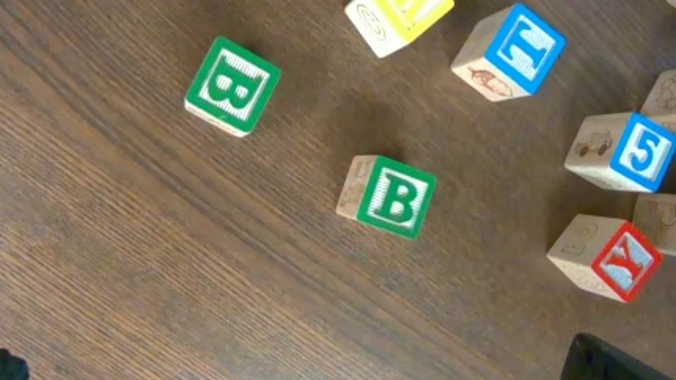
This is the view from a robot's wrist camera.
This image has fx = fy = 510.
Given pixel 33,283 and pixel 453,366, return the one closer to the camera.
A: pixel 453,366 B: pixel 33,283
B: pixel 33,283
distance from camera to pixel 132,87?
A: 22.0 centimetres B: 47.6 centimetres C: 4.7 centimetres D: 10.2 centimetres
A: 22.0 centimetres
need distance pixel 307,346 to pixel 132,87
A: 23.0 centimetres B: 35.9 centimetres C: 9.5 centimetres D: 14.8 centimetres
D: 14.8 centimetres
From this vantage point, how far off is pixel 307,346?
A: 14.5 centimetres B: 24.9 centimetres
B: 24.9 centimetres
Let me know the depth of pixel 673,223.
A: 27.9 centimetres B: 56.1 centimetres C: 13.9 centimetres D: 6.9 centimetres
A: 27.9 centimetres
What is the distance between the camera and pixel 503,170?
A: 27.4 centimetres B: 58.1 centimetres C: 12.9 centimetres
A: 27.4 centimetres
Tell me how far it is between pixel 673,223 and pixel 503,170.
A: 46.2 centimetres B: 15.5 centimetres C: 9.0 centimetres D: 26.8 centimetres
C: 9.0 centimetres
What's the z-distance of pixel 451,237 from the camera?
A: 47.2 centimetres B: 26.8 centimetres
B: 26.8 centimetres
